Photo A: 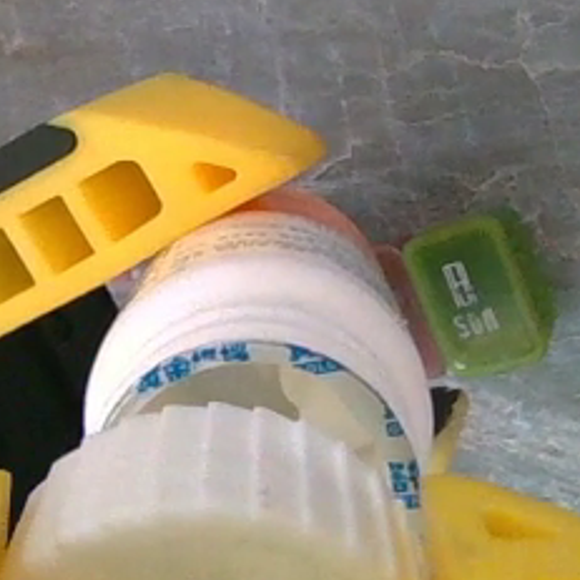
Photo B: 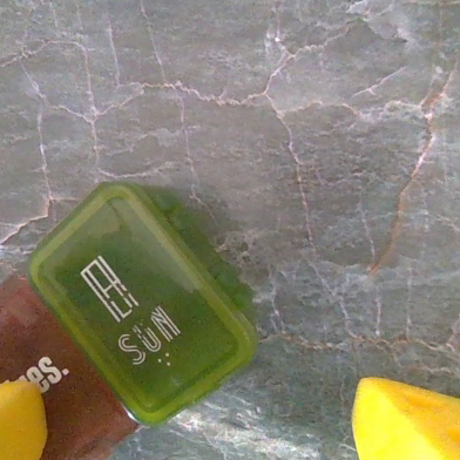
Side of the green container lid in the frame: left.
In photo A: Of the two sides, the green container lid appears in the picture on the right.
